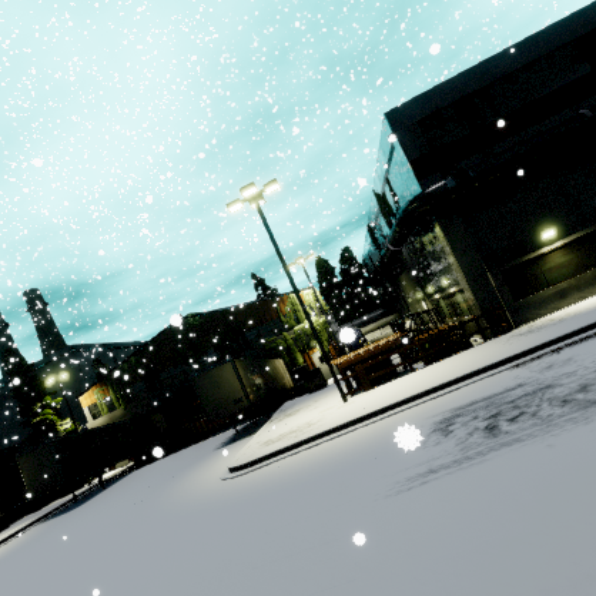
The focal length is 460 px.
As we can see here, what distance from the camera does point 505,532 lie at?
5.35 metres

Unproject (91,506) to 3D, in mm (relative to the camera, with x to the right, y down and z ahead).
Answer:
(-10830, 11020, 22079)

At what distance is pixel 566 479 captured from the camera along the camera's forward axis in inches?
240

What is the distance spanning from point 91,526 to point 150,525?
5.64 meters

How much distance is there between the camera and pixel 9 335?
2629 inches

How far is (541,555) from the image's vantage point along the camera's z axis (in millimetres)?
4697

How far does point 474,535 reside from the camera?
555 centimetres

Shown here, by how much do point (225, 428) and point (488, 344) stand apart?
26661 mm

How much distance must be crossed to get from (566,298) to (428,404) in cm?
1045

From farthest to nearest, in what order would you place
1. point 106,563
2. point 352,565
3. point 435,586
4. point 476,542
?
1. point 106,563
2. point 352,565
3. point 476,542
4. point 435,586

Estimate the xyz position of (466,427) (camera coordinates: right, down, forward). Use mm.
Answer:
(3609, 2863, 9997)

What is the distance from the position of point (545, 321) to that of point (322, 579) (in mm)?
15507

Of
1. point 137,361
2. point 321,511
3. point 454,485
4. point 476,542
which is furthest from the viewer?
point 137,361

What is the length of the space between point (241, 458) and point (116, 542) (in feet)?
16.8

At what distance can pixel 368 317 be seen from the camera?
161ft

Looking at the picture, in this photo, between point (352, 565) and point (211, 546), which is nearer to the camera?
point (352, 565)

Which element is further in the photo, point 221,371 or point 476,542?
point 221,371

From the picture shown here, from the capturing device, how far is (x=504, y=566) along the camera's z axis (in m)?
4.72

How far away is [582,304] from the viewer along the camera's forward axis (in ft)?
60.9

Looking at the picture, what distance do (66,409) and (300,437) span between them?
5282 cm

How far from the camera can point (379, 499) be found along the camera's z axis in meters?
7.84

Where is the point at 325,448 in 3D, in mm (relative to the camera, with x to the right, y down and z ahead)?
(790, 4606, 13473)

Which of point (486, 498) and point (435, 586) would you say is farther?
point (486, 498)
